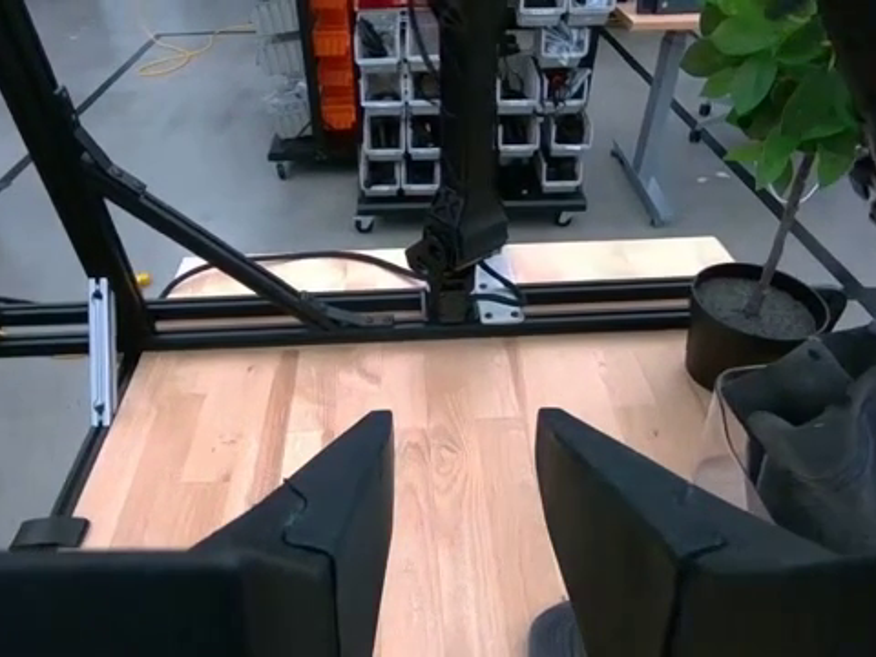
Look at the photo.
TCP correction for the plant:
22.0 centimetres to the right / 9.3 centimetres up
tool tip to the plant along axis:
32.0 centimetres
